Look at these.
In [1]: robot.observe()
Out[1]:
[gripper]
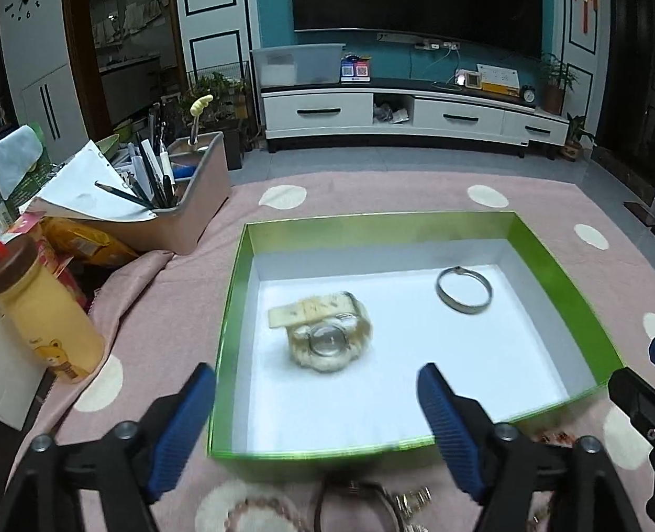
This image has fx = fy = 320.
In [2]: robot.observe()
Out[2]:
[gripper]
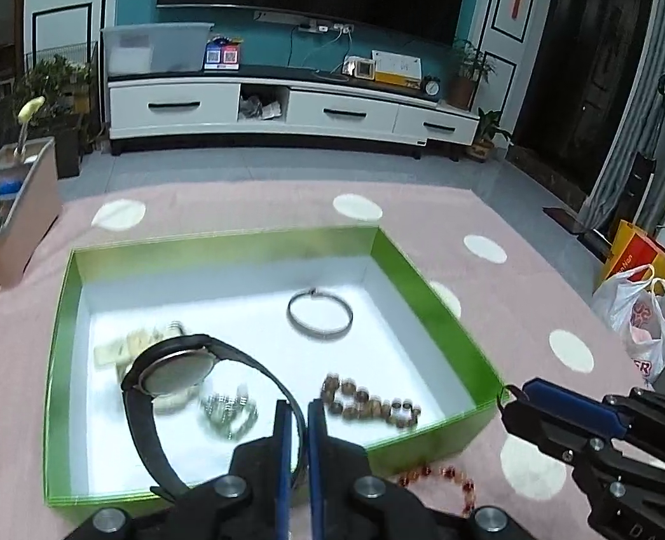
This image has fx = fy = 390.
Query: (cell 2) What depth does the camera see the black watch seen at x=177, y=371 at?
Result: 12.6 cm
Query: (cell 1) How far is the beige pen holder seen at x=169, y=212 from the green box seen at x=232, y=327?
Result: 19.6 cm
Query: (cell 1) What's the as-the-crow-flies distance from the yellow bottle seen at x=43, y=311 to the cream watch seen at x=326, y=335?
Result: 24.6 cm
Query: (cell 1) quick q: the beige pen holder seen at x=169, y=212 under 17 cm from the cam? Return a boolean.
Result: false
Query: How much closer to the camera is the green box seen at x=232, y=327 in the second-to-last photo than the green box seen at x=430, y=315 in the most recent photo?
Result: 10.1 cm
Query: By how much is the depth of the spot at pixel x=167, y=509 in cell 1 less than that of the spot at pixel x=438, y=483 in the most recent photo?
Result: 9.0 cm
